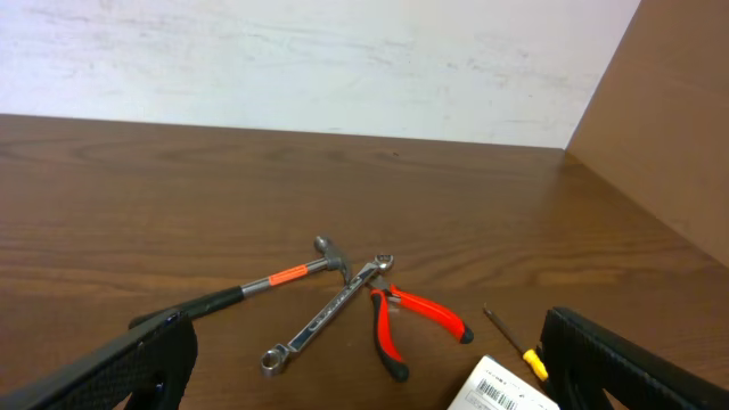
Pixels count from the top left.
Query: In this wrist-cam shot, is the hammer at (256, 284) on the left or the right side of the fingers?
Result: left
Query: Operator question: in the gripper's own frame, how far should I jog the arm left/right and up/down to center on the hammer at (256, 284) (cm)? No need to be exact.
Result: left by 9, down by 12
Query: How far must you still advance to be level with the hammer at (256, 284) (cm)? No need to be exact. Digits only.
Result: 18
